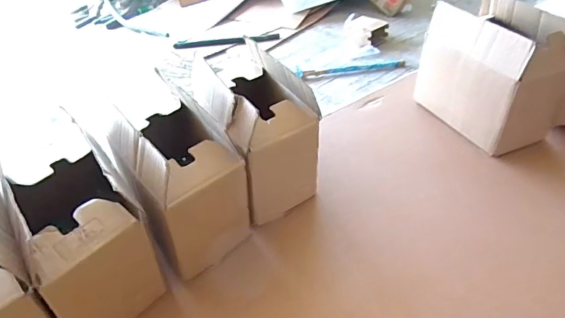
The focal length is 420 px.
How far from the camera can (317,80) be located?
99.98 inches

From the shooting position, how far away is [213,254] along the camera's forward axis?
62.5 centimetres

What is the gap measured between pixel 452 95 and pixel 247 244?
50.4cm

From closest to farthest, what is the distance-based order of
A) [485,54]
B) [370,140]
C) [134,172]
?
[134,172]
[485,54]
[370,140]

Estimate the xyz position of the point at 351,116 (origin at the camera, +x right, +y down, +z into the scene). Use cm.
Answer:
(14.8, -9.1, 91.2)

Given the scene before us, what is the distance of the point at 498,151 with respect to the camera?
79.9 cm

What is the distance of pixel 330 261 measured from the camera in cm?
66.4

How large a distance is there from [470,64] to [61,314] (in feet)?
2.493

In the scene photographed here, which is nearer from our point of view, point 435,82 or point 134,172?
point 134,172

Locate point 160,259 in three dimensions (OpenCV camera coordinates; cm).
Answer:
(-17.1, 14.1, 58.2)

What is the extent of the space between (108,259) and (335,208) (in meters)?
0.382

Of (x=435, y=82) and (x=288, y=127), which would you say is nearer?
(x=288, y=127)

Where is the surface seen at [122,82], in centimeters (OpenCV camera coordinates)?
(-100.4, -48.1, 258.5)

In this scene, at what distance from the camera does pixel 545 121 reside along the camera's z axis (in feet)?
2.681

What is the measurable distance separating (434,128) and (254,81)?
0.382m

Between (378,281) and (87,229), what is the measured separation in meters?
0.424

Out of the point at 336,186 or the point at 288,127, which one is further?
the point at 336,186

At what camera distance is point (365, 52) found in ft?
9.182

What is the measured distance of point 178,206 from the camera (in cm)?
52.6

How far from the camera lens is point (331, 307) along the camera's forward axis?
0.623m

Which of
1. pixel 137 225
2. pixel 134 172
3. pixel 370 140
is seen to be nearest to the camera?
pixel 137 225

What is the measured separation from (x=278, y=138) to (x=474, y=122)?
43.2 cm

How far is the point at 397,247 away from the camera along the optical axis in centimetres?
67.5
